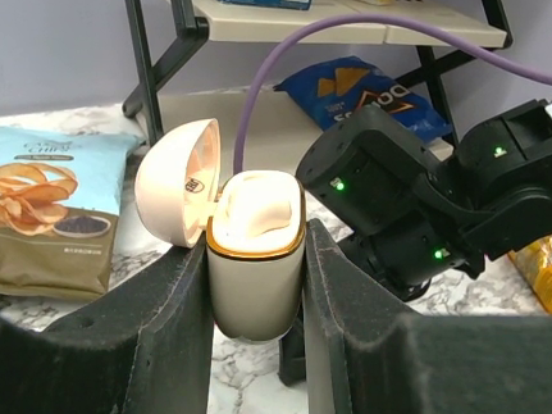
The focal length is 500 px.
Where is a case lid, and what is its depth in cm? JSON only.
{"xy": [178, 176], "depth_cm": 10.7}
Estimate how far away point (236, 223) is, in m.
0.112
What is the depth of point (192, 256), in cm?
11.1
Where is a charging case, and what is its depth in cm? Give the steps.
Pixel: (251, 221)
Endpoints: (169, 132), (298, 308)
Size in pixels = sqrt((298 - 169)^2 + (308 - 132)^2) = 218 px
Physical size ≈ 5.2 cm
Distance = focal length * physical size / size in pixels = 500 * 5.2 / 218 = 11.9 cm
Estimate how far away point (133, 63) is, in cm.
77.0
